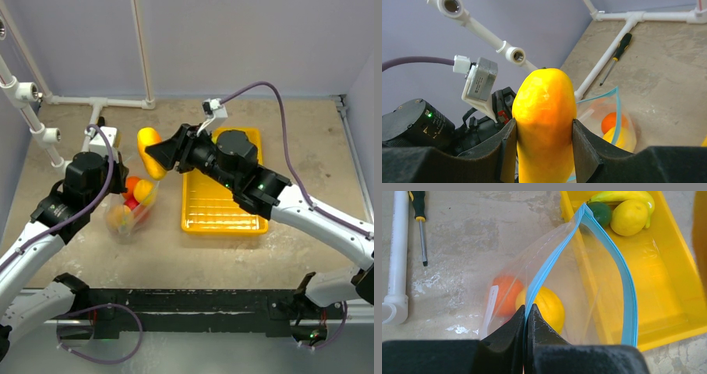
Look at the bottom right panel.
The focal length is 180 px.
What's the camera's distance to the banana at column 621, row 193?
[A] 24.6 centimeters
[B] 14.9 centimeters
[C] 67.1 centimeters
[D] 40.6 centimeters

[D]

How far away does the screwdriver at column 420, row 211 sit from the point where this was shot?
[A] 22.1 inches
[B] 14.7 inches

[B]

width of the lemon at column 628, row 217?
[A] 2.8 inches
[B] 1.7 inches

[A]

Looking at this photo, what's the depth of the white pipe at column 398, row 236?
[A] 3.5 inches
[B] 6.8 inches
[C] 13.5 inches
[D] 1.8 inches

[C]

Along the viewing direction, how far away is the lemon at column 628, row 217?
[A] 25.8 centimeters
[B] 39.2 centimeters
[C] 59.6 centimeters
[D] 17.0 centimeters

[B]

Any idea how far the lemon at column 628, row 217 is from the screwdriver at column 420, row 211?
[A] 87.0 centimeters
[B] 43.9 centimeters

[B]

